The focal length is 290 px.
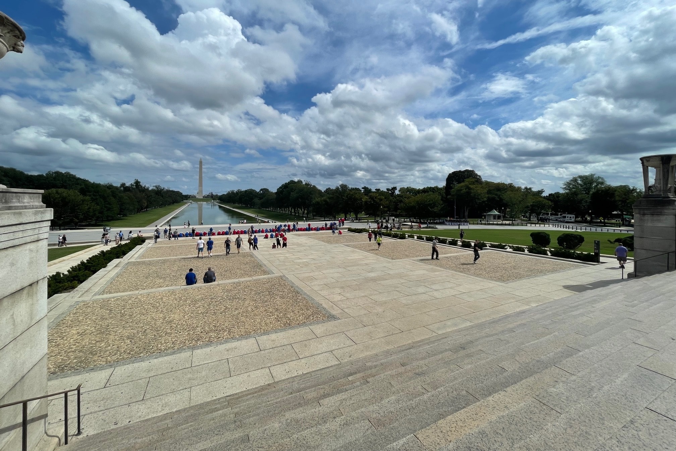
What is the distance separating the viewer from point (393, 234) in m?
34.1

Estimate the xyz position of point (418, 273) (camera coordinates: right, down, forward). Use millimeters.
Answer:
(4290, 2542, 15352)

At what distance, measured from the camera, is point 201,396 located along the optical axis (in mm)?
5270

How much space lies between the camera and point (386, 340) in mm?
7453

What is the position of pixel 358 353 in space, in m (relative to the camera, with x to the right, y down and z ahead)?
(0.48, 3.01, 6.78)

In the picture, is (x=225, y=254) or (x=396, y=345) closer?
(x=396, y=345)

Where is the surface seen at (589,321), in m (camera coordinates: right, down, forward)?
(5.88, 2.24, 6.74)

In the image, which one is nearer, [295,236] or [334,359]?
[334,359]

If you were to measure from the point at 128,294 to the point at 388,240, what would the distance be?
79.2 feet

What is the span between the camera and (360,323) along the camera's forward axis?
339 inches

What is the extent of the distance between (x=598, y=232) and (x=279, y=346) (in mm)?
54055

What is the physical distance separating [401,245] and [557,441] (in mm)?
24149

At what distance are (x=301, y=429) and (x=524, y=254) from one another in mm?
22237

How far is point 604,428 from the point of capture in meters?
3.28

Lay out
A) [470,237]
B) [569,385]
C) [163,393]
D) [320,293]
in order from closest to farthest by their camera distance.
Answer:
1. [569,385]
2. [163,393]
3. [320,293]
4. [470,237]

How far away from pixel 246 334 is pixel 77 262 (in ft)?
65.8

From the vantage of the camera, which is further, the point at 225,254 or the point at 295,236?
the point at 295,236

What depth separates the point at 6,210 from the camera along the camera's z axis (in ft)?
11.2

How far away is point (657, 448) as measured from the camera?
9.75 feet

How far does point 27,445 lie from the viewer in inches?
139

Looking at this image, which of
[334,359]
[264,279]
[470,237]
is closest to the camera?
[334,359]

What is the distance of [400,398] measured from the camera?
13.9 feet

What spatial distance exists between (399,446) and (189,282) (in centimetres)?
1240
